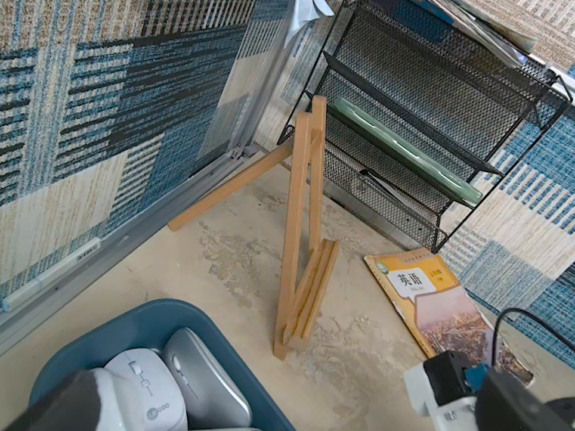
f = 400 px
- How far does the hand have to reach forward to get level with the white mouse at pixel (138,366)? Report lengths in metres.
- about 0.180 metres
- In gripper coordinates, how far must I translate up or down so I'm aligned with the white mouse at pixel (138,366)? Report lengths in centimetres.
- 22.4 centimetres down
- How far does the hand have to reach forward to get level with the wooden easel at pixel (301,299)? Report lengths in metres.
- about 0.307 metres
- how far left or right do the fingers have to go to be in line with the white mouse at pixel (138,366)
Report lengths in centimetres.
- 13.7 centimetres to the left
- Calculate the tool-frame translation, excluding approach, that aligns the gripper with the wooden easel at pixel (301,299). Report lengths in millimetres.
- 10 millimetres to the right, 275 millimetres down
